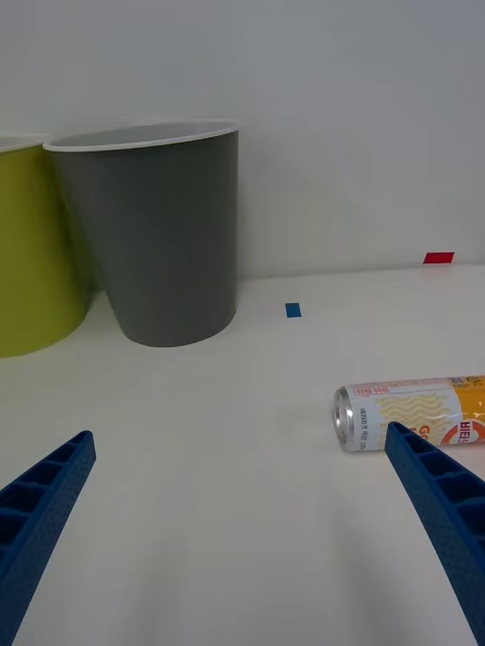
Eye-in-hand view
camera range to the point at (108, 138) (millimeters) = 481
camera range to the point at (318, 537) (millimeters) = 268
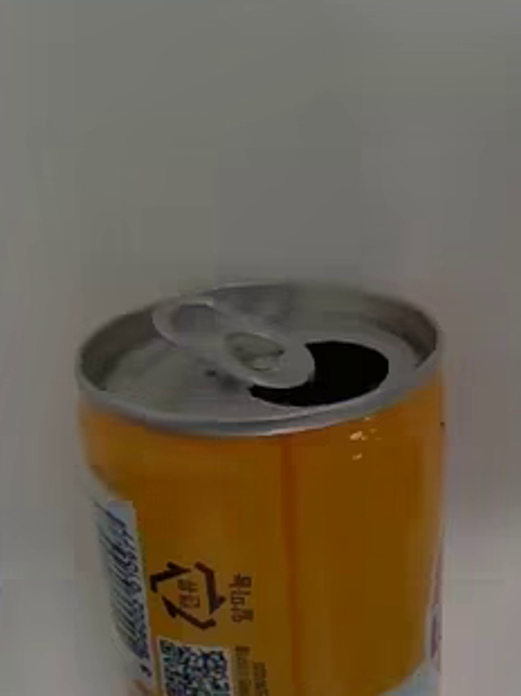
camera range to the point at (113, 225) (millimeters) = 152
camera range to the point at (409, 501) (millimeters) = 118
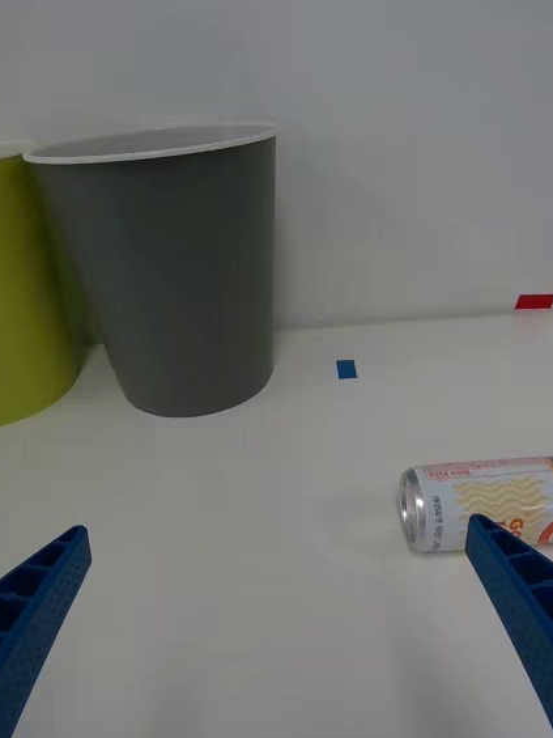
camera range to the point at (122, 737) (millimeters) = 238
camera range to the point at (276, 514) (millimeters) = 360
